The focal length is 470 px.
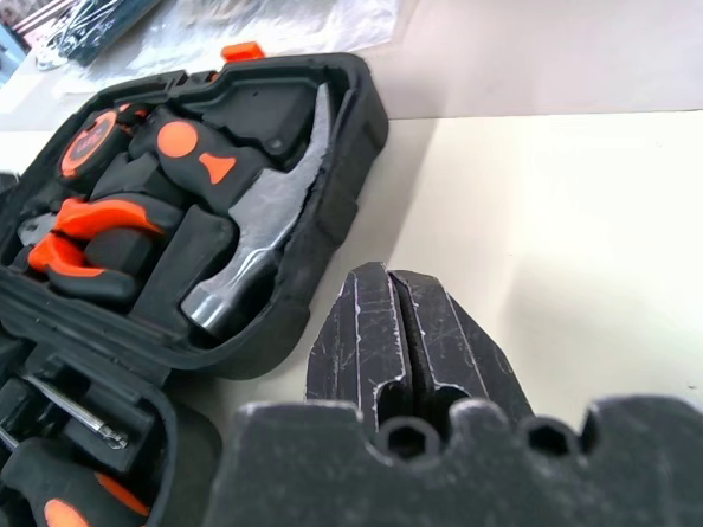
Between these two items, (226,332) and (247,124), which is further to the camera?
(247,124)

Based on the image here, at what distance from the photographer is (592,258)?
0.136m

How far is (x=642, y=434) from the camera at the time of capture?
0.157 ft

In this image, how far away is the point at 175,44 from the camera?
376 mm

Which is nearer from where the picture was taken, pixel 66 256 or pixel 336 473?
pixel 336 473

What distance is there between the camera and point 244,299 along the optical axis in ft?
0.553

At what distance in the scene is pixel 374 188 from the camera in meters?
0.191

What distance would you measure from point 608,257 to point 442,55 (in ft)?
0.426

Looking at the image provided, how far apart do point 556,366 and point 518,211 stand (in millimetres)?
54

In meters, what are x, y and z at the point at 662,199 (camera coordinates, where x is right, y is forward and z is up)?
(0.092, 0.136, 0.019)

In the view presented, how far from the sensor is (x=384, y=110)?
19.4 cm

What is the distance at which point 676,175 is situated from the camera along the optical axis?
13.8 cm

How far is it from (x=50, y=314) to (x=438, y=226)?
0.176 metres

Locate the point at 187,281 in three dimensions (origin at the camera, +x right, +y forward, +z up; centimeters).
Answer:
(-6.3, 18.0, -0.7)

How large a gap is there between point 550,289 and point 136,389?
141 millimetres

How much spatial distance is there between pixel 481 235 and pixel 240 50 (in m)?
0.185

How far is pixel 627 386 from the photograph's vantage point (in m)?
0.116

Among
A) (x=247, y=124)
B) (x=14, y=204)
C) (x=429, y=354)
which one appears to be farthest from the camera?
(x=14, y=204)

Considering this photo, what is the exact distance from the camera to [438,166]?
18.2 centimetres

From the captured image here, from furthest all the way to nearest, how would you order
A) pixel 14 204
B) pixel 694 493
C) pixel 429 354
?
pixel 14 204 > pixel 429 354 > pixel 694 493

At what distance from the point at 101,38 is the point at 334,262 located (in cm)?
38.7

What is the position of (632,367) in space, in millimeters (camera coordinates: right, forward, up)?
(72, 117, -27)

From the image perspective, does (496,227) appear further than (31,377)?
No
